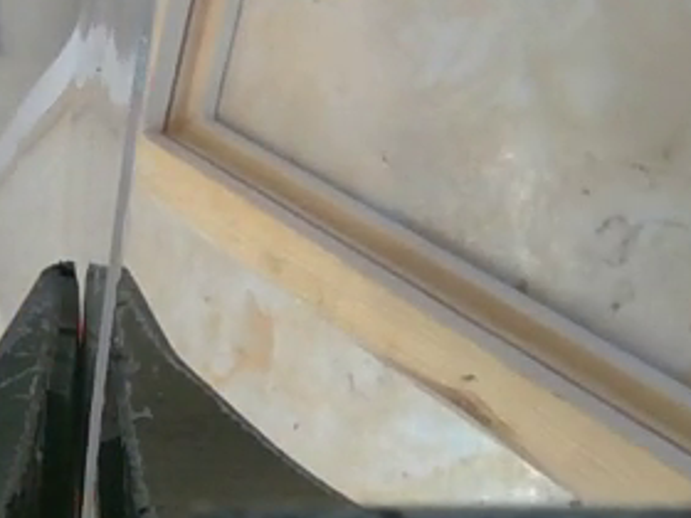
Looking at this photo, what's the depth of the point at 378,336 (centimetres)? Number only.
22.5
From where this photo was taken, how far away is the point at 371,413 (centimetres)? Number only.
25.8
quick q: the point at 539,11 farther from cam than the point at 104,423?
yes
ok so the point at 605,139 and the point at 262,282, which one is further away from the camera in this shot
point at 262,282
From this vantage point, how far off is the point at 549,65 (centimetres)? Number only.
21.6
